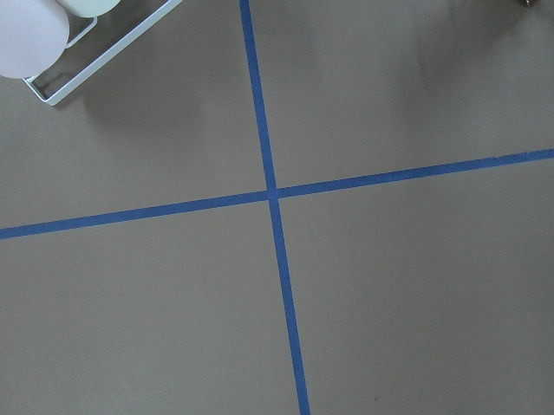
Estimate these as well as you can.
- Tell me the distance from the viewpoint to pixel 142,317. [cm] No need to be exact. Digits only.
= 40
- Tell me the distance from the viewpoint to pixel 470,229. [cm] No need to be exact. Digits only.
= 41
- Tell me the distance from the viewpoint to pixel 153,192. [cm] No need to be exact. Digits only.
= 40
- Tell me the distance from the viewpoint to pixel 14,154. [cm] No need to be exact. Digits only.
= 40
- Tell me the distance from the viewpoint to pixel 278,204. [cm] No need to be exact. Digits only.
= 41
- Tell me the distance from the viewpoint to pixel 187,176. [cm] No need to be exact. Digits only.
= 40
